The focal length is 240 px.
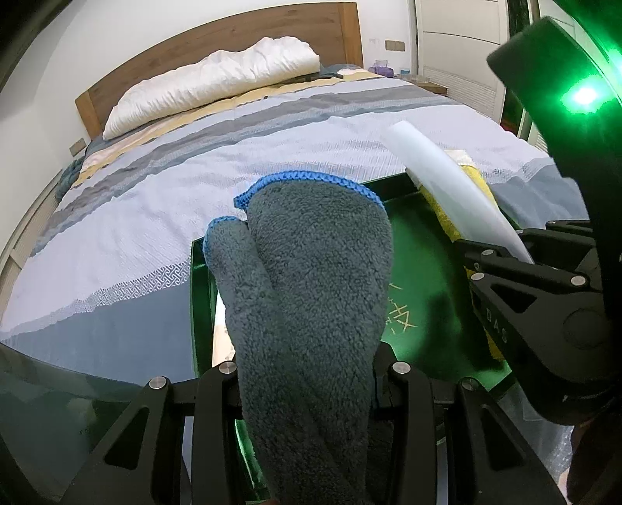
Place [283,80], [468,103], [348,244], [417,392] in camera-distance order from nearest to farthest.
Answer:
[417,392]
[348,244]
[283,80]
[468,103]

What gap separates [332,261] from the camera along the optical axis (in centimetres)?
8.1

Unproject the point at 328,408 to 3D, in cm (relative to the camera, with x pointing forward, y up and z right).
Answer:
(6.2, -4.4, 0.5)

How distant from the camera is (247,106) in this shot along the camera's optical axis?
0.631 m

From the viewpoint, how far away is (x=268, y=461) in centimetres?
5.4

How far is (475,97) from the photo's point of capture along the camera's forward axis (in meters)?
0.927

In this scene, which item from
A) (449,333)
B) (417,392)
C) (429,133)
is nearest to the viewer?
(417,392)

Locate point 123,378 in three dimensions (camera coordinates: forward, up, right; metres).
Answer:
(0.151, -0.110, -0.176)

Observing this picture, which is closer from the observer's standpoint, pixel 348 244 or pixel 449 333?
pixel 348 244

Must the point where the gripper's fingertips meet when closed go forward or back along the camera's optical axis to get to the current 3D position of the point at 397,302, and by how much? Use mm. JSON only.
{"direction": "forward", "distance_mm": 40}

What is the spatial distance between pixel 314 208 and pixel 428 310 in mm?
126

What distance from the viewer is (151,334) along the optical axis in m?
0.180

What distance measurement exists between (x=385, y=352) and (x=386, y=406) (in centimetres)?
2.6

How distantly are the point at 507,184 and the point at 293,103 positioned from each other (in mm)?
565

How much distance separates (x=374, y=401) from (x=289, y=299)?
4.5 cm

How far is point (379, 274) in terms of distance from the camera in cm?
8.2

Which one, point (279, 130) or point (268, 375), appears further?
point (279, 130)

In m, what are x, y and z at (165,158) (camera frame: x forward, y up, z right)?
(0.458, 0.248, -0.349)

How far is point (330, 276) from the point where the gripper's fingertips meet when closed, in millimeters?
60

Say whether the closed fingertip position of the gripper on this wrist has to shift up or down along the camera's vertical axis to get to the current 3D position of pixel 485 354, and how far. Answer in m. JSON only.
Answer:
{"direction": "down", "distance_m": 0.031}

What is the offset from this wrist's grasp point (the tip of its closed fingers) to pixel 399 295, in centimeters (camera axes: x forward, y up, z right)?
(4.3, 0.9, 6.8)

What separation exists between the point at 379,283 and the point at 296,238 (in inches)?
1.31

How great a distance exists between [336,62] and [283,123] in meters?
1.110

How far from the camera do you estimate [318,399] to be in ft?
0.206

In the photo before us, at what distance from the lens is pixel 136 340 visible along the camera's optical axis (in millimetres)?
176

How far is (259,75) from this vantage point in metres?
0.768
